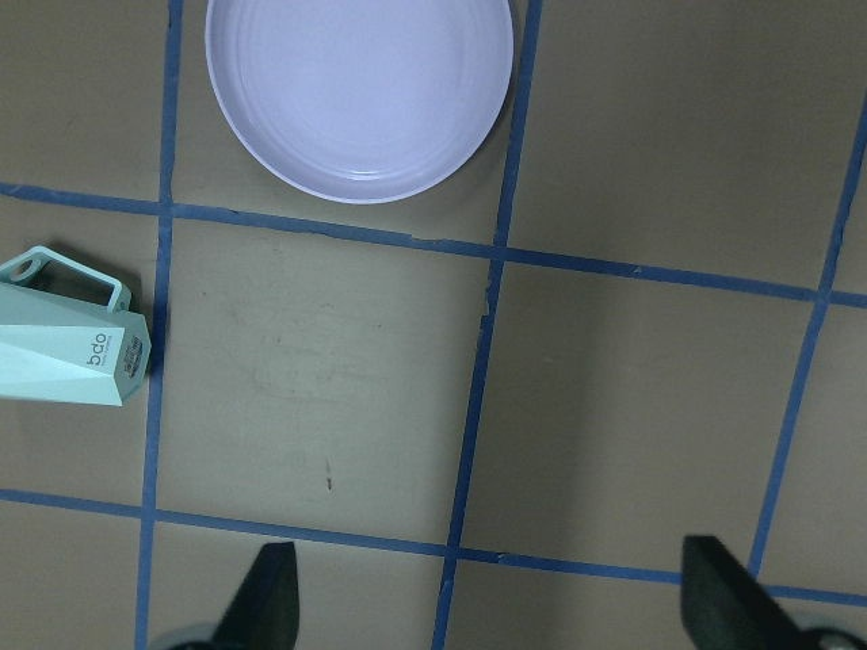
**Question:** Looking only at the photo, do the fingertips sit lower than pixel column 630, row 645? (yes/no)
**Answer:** No

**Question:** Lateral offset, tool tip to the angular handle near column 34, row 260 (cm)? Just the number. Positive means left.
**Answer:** +30

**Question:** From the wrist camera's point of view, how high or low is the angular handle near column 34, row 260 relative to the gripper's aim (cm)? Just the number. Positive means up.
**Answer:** +7

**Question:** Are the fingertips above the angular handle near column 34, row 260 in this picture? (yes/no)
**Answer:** No

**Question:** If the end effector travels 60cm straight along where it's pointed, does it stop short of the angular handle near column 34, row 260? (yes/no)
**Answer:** No

